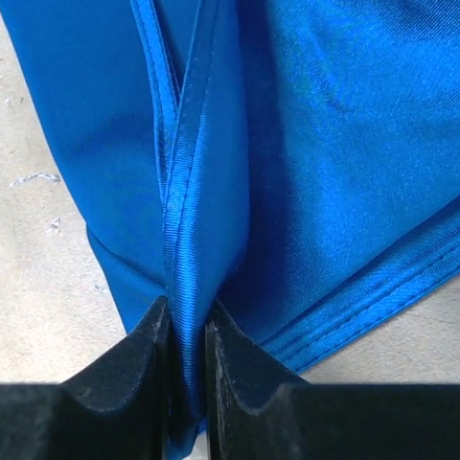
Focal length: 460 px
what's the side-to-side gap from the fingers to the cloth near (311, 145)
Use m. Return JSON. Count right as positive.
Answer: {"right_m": 0.040}
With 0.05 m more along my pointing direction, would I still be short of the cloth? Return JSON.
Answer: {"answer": false}
